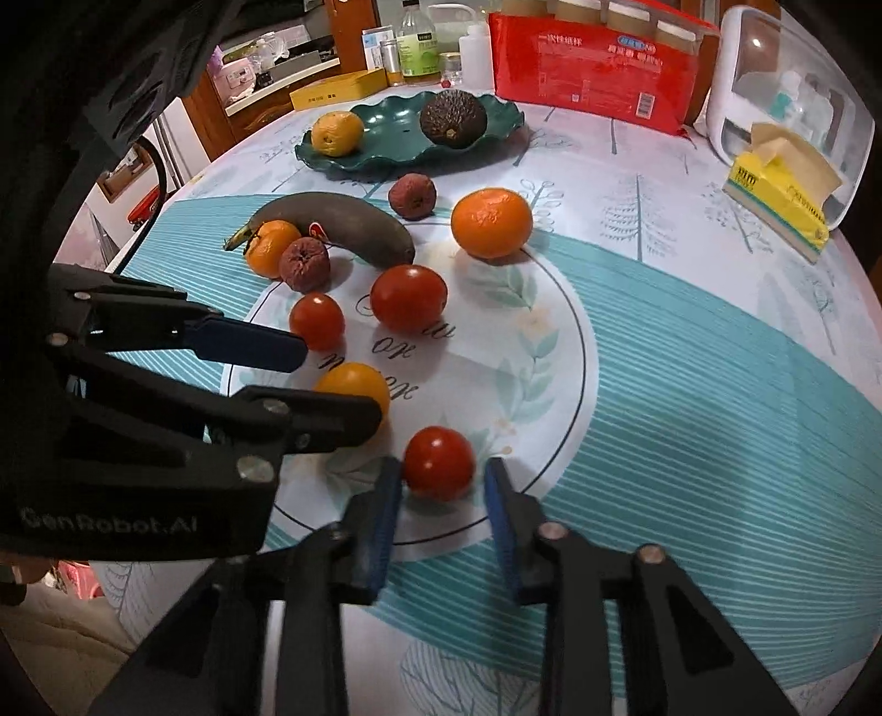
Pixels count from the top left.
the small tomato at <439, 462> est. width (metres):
0.025
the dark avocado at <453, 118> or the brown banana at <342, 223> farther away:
dark avocado
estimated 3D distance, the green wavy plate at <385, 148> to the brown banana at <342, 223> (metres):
0.166
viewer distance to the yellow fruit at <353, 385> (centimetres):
12.4
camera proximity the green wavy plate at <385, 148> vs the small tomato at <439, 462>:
small tomato
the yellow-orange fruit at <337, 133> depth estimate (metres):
0.245
